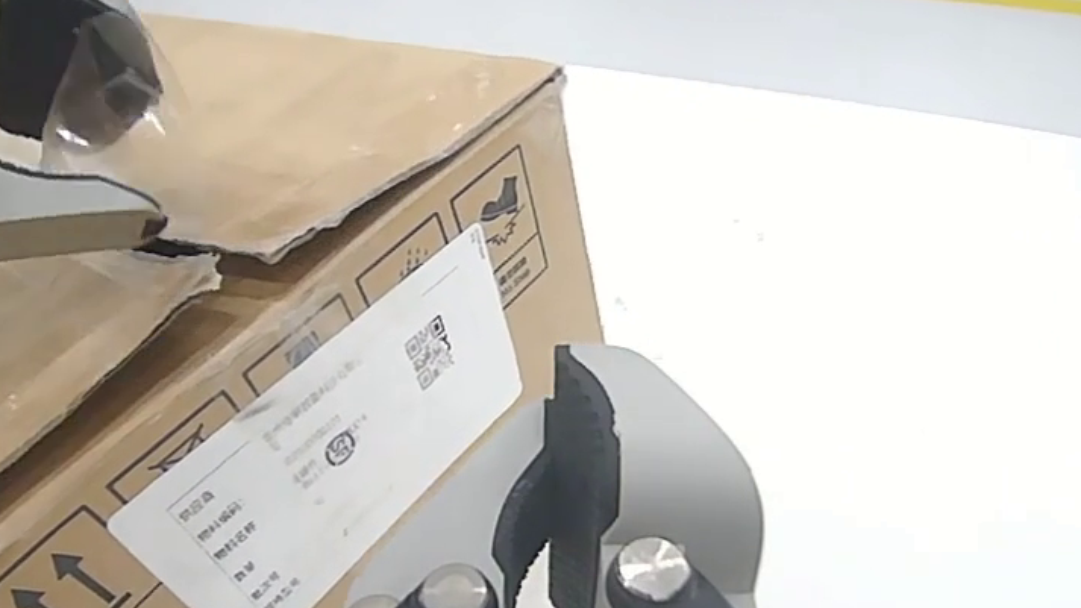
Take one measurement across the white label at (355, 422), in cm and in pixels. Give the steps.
Physical size ≈ 12.6 cm
Endpoints: (178, 596), (496, 284)
Apparent size = √((496 - 178)² + (596 - 284)²) = 445 px
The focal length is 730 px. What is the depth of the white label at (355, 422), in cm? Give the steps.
Distance from the camera = focal length × physical size / apparent size = 730 × 12.6 / 445 = 20.7 cm
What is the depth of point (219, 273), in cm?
18.6
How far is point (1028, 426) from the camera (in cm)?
30.1
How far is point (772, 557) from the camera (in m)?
0.28
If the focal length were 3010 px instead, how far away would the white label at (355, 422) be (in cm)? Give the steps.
Distance from the camera = focal length × physical size / apparent size = 3010 × 12.6 / 445 = 85.2 cm
